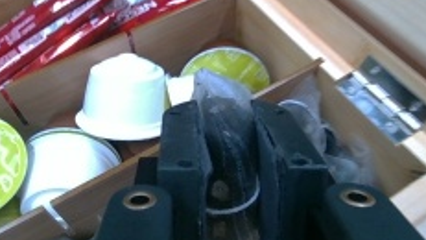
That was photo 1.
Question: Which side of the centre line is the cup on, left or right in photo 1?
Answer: Left

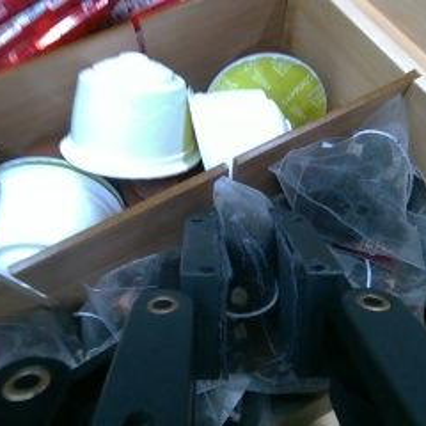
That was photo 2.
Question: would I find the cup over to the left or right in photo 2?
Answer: Left

